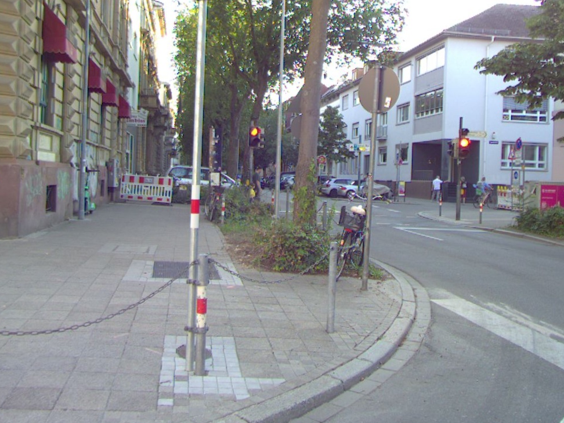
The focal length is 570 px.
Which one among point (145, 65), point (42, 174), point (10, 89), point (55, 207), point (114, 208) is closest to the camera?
point (10, 89)

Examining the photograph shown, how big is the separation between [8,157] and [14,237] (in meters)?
1.28

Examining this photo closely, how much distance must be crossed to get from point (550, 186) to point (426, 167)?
2146cm

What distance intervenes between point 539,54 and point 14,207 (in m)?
14.7

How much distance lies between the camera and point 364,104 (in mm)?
7415

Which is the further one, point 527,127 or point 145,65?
point 145,65

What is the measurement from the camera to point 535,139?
39.2 meters

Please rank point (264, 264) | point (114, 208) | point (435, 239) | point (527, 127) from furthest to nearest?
point (527, 127) → point (114, 208) → point (435, 239) → point (264, 264)

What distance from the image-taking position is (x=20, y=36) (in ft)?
31.0

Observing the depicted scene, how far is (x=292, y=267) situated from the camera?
8.23 m

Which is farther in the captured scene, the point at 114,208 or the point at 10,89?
the point at 114,208

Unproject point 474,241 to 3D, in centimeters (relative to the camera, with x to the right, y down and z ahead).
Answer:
(470, 70, 1429)

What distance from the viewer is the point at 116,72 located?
75.4ft

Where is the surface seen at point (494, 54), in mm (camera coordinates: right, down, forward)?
(6180, -4404, 16698)

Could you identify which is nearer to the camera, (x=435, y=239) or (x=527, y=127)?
(x=435, y=239)

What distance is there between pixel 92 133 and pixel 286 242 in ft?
40.5

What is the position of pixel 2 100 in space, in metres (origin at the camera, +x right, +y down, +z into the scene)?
(-4.56, -1.73, 9.01)

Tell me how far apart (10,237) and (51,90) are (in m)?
4.29

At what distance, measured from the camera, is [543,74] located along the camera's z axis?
56.1 ft

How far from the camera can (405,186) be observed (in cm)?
4366

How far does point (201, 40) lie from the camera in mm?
4016

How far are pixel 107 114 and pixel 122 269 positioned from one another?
15999 mm

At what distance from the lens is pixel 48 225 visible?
1125 cm
